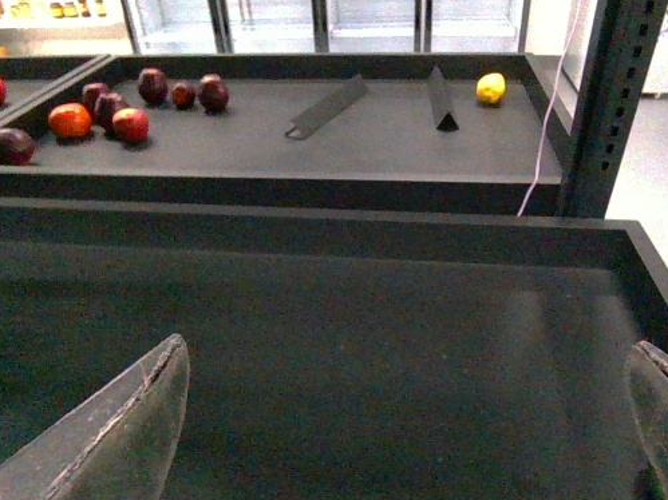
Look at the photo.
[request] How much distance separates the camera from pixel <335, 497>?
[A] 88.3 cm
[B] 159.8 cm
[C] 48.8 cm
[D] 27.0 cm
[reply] [C]
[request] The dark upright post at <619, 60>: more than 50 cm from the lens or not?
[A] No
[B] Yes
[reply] [B]
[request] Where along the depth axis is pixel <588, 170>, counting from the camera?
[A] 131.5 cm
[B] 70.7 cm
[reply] [B]
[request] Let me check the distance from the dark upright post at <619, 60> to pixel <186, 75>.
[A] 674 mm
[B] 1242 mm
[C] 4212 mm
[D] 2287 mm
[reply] [B]
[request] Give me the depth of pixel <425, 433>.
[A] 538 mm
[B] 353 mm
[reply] [A]
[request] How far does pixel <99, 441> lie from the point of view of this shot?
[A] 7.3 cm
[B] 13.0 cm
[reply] [A]
